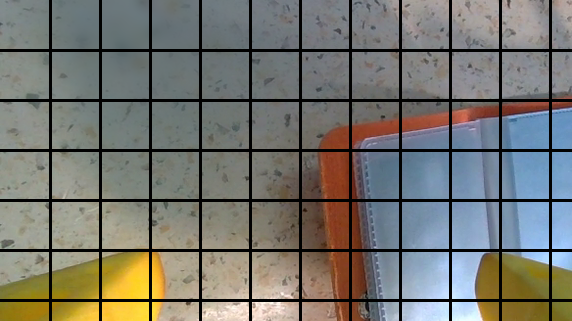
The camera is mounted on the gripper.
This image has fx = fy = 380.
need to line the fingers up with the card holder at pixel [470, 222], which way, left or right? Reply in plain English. Right, judging by the image.
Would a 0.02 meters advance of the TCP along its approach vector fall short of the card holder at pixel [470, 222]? Yes.
